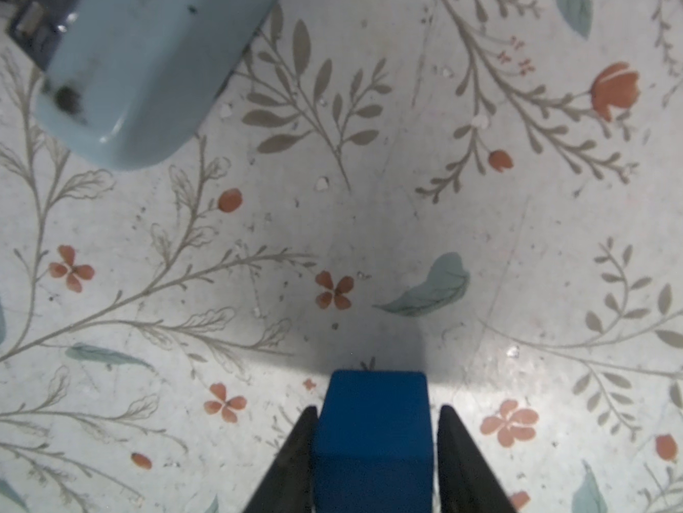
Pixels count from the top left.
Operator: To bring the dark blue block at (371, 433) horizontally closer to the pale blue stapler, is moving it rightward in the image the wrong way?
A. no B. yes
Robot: B. yes
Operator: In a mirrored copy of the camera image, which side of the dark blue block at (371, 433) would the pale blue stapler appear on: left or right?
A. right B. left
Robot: A. right
